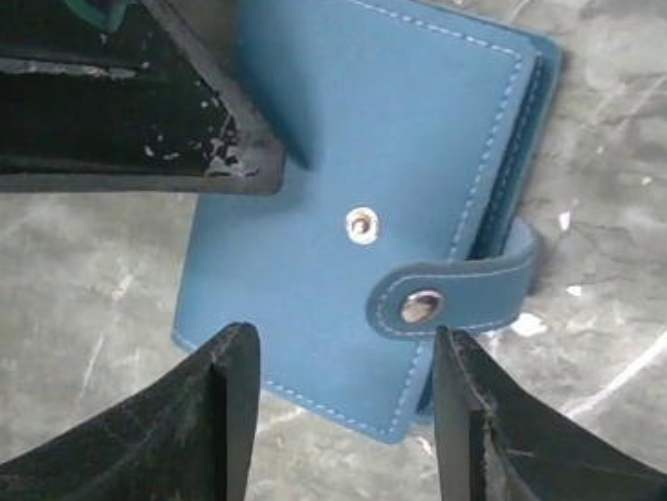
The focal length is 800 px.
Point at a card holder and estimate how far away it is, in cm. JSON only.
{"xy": [402, 89], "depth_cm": 18.0}
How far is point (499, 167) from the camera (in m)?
0.18
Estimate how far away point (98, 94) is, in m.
0.16
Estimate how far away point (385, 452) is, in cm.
22.7
